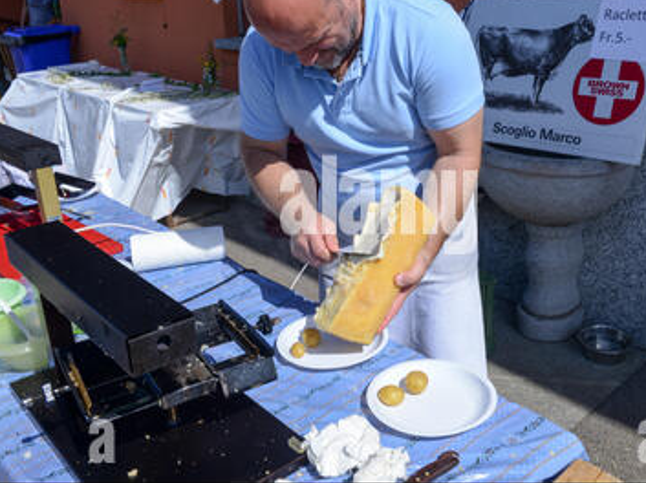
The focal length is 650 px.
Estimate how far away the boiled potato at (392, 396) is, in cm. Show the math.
Edge pixels: (376, 394), (404, 394)
Actual span ≈ 6.7 cm
Span in pixels = 404 − 376 = 28 px
Distance = focal length × actual span ÷ span in pixels = 650 × 6.7 ÷ 28 = 155.5 cm
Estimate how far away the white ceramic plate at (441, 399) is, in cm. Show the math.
Edge pixels: (364, 392), (496, 406)
Actual span ≈ 32.2 cm
Span in pixels = √((496 − 364)² + (406 − 392)²) = 133 px
Distance = focal length × actual span ÷ span in pixels = 650 × 32.2 ÷ 133 = 157.4 cm
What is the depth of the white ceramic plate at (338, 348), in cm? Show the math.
Edge pixels: (276, 335), (376, 355)
Actual span ≈ 28.7 cm
Span in pixels = √((376 − 276)² + (355 − 335)²) = 102 px
Distance = focal length × actual span ÷ span in pixels = 650 × 28.7 ÷ 102 = 182.9 cm
